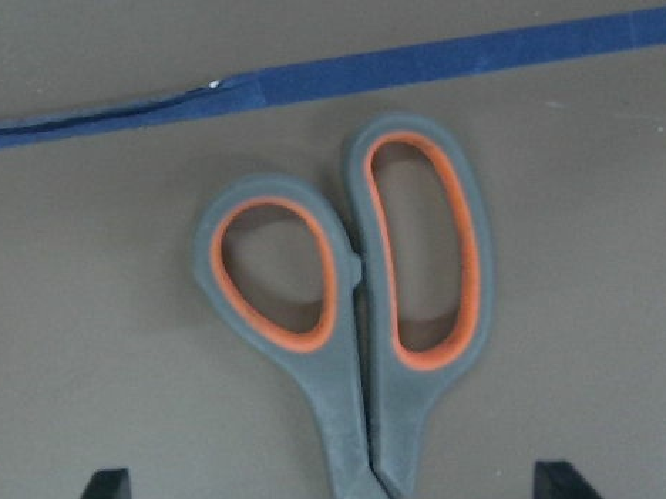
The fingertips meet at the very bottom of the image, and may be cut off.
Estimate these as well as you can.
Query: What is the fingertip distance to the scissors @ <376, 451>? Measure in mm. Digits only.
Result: 26
